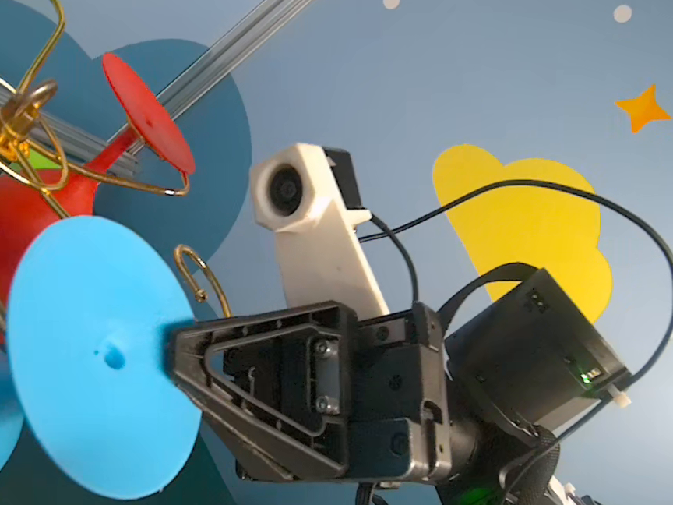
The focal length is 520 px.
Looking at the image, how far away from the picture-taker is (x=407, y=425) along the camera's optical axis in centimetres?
18.4

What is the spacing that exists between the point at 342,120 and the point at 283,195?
26.10 inches

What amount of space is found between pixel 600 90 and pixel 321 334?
0.743 m

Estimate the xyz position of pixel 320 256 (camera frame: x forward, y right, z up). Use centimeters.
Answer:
(24.0, -0.9, -0.3)

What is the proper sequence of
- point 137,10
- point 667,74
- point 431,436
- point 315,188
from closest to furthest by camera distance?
point 431,436, point 315,188, point 137,10, point 667,74

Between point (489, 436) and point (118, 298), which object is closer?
point (118, 298)

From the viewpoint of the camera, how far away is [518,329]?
0.869 feet

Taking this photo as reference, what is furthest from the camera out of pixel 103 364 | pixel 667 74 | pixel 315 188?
pixel 667 74

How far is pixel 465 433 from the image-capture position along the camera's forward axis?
0.268m

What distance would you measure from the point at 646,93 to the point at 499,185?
0.199 meters

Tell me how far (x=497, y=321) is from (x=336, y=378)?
4.25 inches

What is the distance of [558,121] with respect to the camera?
82.2cm

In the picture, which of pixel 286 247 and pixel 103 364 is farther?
pixel 286 247

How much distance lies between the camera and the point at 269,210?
0.238 m

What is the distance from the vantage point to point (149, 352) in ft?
0.480

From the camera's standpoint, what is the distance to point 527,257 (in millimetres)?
812

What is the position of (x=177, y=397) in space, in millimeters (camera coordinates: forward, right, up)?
(151, -49, -42)

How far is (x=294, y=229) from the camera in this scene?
23.9 cm

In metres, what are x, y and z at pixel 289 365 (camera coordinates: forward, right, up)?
(0.195, -0.019, -0.041)

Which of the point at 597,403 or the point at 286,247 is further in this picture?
the point at 597,403

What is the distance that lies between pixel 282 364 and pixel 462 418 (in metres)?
0.116

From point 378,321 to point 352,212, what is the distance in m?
0.053

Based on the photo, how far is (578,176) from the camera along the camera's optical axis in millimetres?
811
